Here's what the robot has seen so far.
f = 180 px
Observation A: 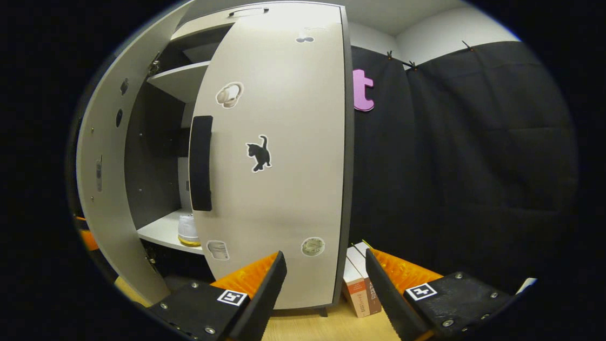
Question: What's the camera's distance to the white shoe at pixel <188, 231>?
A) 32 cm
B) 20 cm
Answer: A) 32 cm

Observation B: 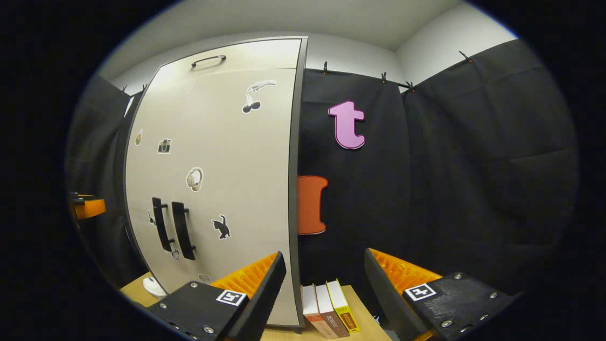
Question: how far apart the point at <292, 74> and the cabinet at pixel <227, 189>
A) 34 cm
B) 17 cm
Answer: A) 34 cm

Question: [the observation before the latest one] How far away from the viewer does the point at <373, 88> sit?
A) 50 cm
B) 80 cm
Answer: B) 80 cm

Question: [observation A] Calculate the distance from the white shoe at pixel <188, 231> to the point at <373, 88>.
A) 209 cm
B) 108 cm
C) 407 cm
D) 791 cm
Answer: B) 108 cm

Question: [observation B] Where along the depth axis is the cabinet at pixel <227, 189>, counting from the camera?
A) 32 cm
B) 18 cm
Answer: A) 32 cm

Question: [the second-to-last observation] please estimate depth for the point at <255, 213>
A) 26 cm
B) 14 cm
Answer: A) 26 cm

